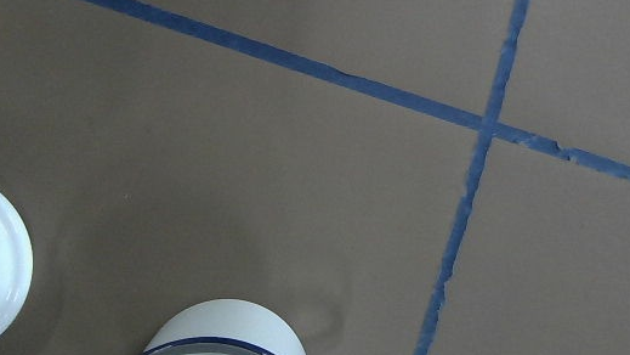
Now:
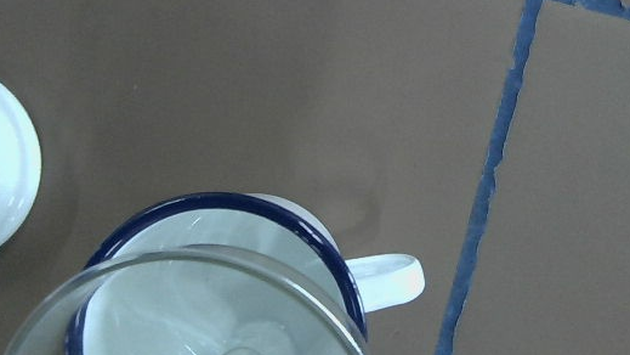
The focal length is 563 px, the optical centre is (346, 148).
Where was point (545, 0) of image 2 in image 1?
[494, 138]
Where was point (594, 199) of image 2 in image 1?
[527, 313]
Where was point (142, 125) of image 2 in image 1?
[130, 232]
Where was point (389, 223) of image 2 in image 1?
[350, 328]
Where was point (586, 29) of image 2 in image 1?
[528, 165]
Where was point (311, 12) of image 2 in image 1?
[291, 137]
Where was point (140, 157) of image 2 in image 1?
[126, 261]
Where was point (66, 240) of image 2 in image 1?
[50, 336]
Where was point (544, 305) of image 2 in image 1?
out of view
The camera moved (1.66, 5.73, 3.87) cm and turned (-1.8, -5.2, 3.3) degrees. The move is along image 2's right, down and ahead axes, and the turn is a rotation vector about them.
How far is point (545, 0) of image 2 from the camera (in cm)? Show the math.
Same point in image 1: (494, 138)
Lens distortion: small
With the camera's turn undone = (494, 138) rotated by (1.8, 5.2, -3.3) degrees = (549, 109)
Shift in y = 109 - 0 = 109 px
Pixels from centre = 109 - 148 = -39 px
Depth = (focal length · move down - pixels from centre · move ahead) / shift = (563 · 5.73 - (-39) · 3.87) / 109 = (3225.99 - (-150.93)) / 109 = 3376.92 / 109 = 31.0 cm
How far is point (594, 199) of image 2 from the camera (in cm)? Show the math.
Same point in image 1: (527, 313)
Lens distortion: small
With the camera's turn undone = (527, 313) rotated by (1.8, 5.2, -3.3) degrees = (592, 287)
Shift in y = 287 - 199 = 88 px
Pixels from centre = 287 - 148 = 139 px
Depth = (focal length · move down - pixels from centre · move ahead) / shift = (563 · 5.73 - 139 · 3.87) / 88 = (3225.99 - 537.93) / 88 = 2688.06 / 88 = 30.5 cm
